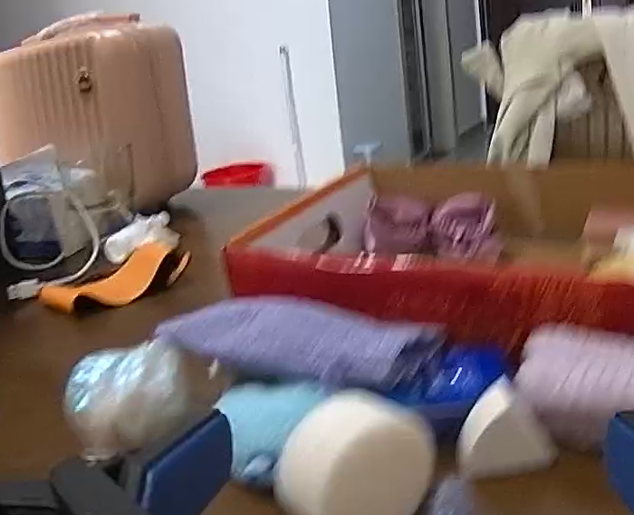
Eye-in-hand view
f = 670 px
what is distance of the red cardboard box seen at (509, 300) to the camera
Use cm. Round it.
The depth is 35 centimeters.

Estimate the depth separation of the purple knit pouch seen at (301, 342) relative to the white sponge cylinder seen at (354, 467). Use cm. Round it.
By about 8 centimeters.

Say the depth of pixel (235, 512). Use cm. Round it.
The depth is 30 centimeters.

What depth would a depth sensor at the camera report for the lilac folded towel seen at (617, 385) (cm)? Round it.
28 centimeters from the camera.

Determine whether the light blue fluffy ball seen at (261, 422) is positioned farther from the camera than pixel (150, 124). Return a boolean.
false

